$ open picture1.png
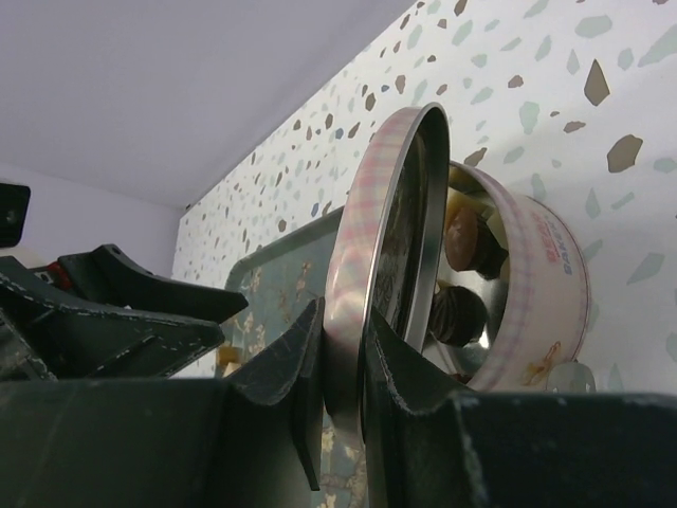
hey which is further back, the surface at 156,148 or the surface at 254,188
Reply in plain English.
The surface at 156,148 is more distant.
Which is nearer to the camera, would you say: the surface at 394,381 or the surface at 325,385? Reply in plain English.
The nearer one is the surface at 394,381.
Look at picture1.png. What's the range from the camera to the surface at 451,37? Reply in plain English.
Roughly 31.5 cm from the viewpoint.
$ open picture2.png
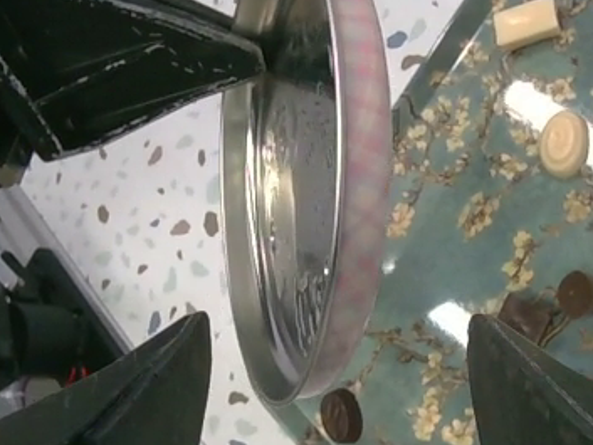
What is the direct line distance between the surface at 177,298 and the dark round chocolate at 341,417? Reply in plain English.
Around 18.9 cm, point to point.
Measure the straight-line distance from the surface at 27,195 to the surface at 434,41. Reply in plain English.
Around 45.4 cm.
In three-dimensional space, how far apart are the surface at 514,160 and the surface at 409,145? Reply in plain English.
That's roughly 7.4 cm.
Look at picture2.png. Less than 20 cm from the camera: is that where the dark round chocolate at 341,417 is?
No
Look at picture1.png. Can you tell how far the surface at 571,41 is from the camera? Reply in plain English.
Looks like 23.4 cm.
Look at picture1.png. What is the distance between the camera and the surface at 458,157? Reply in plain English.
The surface at 458,157 sits about 28.7 cm away.
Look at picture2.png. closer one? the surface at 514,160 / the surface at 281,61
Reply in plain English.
The surface at 281,61 is nearer the lens.
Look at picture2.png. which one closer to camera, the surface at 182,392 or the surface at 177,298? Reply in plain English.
the surface at 182,392
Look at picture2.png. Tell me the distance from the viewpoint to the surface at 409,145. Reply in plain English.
It's roughly 43.5 cm from the lens.
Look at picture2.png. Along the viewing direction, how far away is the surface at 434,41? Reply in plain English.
It's about 44.0 cm away.
